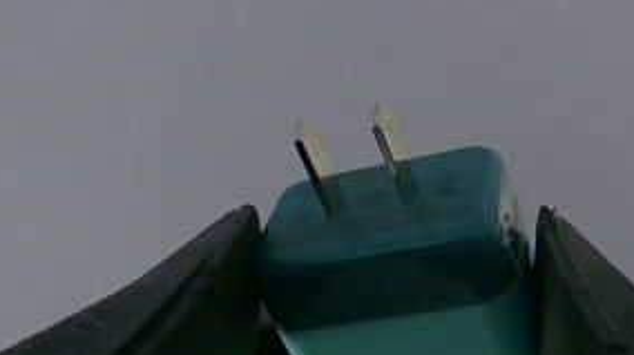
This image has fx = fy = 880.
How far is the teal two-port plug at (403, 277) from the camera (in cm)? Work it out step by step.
Real size ≈ 4.2 cm
Opposite edges: (261, 292), (530, 265)
Apparent size = √((530 − 261)² + (292 − 265)²) = 270 px
Distance = focal length × real size / apparent size = 880 × 4.2 / 270 = 13.7 cm
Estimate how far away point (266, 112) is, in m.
0.664
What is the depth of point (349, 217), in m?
0.140
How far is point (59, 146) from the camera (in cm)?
64.5
